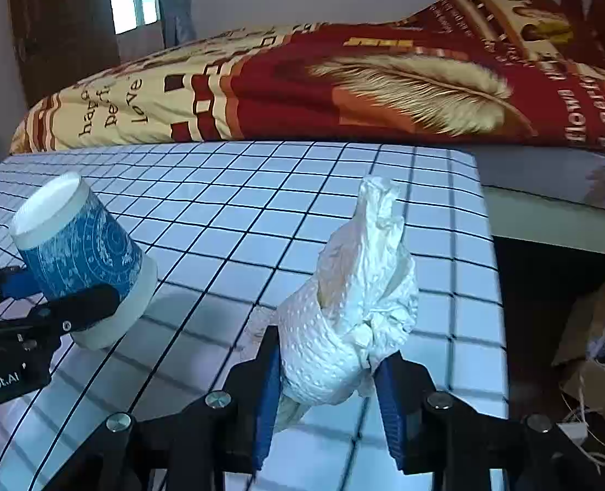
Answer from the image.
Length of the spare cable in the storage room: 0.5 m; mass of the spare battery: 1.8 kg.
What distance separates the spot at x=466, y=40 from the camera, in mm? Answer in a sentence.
In camera coordinates, the spot at x=466, y=40 has a depth of 679 millimeters.
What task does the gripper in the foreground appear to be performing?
Holding a crumpled white tissue
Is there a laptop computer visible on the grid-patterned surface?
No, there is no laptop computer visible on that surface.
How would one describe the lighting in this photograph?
Dim, cool indoor lighting
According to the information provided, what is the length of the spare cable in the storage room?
The length of the spare cable is 0.5 m.
